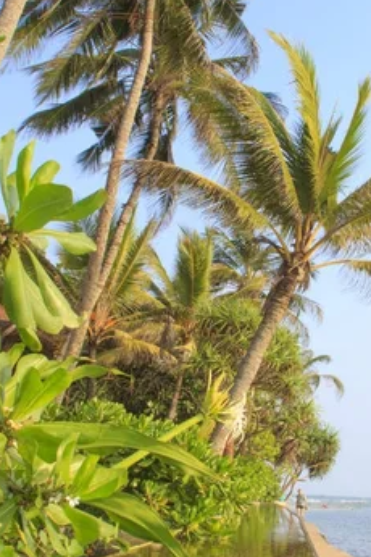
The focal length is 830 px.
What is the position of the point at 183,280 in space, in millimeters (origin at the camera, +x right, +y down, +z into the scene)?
(-52, 35, 19127)

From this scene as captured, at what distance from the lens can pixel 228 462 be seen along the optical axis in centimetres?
901

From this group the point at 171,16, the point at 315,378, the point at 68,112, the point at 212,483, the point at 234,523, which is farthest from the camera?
the point at 315,378

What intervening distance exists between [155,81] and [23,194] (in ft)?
49.1

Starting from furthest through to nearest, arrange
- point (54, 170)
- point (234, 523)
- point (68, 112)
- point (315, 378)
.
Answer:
point (315, 378)
point (68, 112)
point (234, 523)
point (54, 170)

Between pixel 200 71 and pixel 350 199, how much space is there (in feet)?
12.7

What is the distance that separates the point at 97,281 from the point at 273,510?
15175mm

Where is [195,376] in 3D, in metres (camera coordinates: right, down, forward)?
(0.28, 2.57, 21.77)

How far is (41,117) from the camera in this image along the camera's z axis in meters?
17.4

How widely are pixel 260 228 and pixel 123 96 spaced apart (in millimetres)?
6375

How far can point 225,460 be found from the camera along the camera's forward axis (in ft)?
29.5

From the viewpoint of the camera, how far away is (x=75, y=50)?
15.8 meters

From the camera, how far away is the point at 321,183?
11806mm

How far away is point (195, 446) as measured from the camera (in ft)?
29.4

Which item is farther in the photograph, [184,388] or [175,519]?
[184,388]

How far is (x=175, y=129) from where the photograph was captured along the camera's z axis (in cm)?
1777

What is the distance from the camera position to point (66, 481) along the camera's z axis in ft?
4.86

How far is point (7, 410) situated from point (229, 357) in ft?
66.5

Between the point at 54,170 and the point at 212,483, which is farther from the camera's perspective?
the point at 212,483

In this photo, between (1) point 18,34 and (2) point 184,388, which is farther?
(2) point 184,388

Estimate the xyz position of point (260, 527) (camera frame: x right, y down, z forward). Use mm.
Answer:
(1387, 4578, 15408)

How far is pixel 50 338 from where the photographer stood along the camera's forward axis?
18687 mm

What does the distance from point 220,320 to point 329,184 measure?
1005cm
